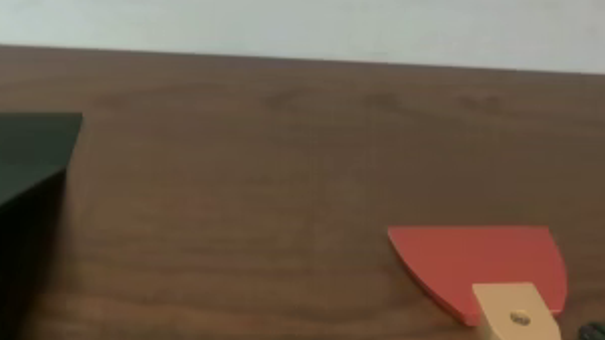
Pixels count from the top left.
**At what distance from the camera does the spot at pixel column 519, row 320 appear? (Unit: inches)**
13.0 inches.

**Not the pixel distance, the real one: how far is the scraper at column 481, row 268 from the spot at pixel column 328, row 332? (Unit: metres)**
0.092 metres.

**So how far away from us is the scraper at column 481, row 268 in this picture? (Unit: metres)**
0.362 metres.

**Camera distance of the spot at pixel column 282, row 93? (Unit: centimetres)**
55.2 centimetres.

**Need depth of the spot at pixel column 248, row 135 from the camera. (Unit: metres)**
0.489 metres.

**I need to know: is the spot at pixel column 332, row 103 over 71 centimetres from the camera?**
No.

